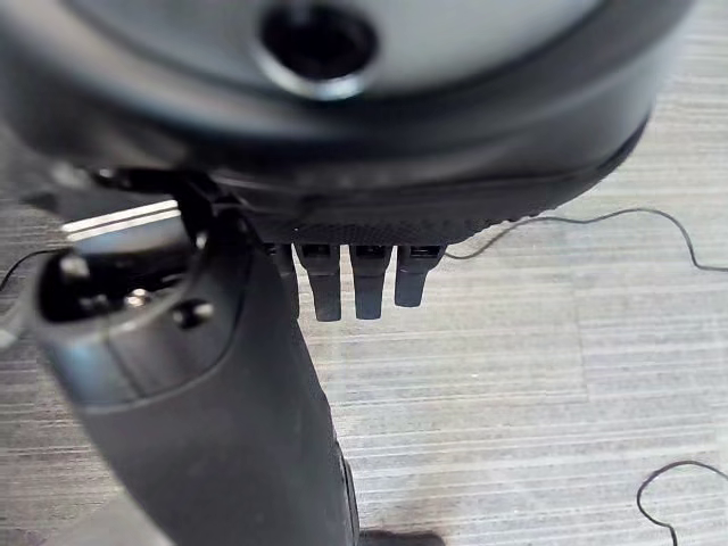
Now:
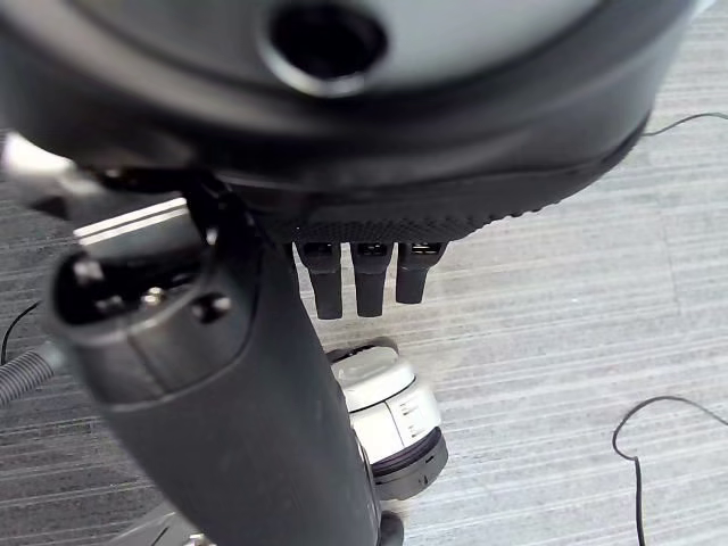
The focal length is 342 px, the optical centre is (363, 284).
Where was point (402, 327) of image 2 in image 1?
hidden
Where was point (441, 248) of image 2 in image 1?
on the gripper
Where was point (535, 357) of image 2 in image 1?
[424, 433]
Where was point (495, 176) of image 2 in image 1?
on the gripper
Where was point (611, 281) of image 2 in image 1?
[515, 359]
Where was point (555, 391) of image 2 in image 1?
[443, 471]
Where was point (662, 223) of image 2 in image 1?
[576, 304]
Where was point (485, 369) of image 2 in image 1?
[372, 440]
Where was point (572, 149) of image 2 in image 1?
on the gripper
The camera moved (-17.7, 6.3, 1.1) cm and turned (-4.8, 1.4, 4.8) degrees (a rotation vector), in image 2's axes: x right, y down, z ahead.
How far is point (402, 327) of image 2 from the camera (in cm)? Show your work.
Match in image 1: hidden, so can't triangulate
Depth by eye ≈ 54.6 cm
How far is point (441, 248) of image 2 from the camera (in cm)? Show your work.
Match in image 1: it moves with the camera, so can't triangulate
Depth by eye ≈ 14.1 cm
